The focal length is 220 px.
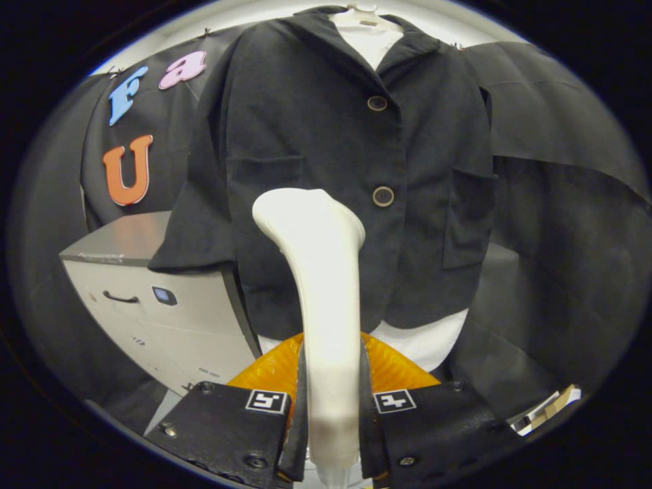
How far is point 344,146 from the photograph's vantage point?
20.6cm

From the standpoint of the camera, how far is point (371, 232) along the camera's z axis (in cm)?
23.0

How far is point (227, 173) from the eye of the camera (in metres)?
0.210

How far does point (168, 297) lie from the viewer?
10.61 inches

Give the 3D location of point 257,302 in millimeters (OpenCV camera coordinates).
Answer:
(-84, 81, 251)

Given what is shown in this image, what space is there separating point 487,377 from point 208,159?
4.456 ft

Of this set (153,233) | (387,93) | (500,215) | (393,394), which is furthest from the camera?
(500,215)

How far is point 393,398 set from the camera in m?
0.058

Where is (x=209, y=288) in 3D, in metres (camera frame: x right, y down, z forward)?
(-0.164, 0.070, 0.270)

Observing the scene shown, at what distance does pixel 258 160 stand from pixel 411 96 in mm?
208

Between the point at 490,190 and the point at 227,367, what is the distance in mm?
606

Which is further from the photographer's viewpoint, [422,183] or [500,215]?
[500,215]

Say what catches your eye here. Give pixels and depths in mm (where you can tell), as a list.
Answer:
- white hanger [364,10]
- white shirt [371,41]
- grey cabinet [166,299]: 270 mm
- white garment steamer [323,285]
- dark short-sleeved jacket [330,156]: 209 mm

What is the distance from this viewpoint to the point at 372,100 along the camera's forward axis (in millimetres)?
188

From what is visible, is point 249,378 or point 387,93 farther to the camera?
point 387,93

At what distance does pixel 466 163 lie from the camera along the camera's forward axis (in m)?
0.227

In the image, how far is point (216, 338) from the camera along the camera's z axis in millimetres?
319

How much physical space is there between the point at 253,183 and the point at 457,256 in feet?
0.893
